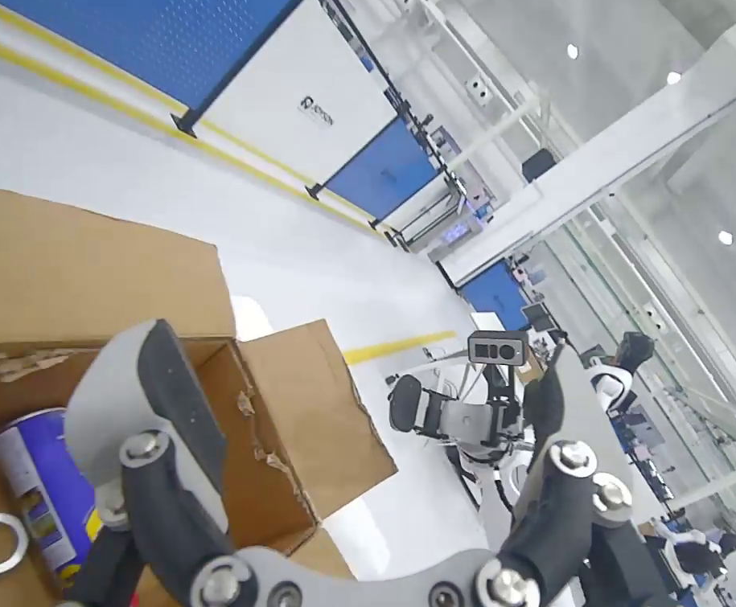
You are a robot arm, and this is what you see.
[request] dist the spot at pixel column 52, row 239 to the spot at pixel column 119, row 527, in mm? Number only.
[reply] 322
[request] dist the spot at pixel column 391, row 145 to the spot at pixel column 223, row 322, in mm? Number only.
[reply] 3453
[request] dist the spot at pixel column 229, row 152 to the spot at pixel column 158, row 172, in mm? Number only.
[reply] 895
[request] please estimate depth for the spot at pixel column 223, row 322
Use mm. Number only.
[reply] 446
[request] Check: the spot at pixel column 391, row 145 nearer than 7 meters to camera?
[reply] Yes
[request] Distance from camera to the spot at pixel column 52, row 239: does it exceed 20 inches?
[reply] No
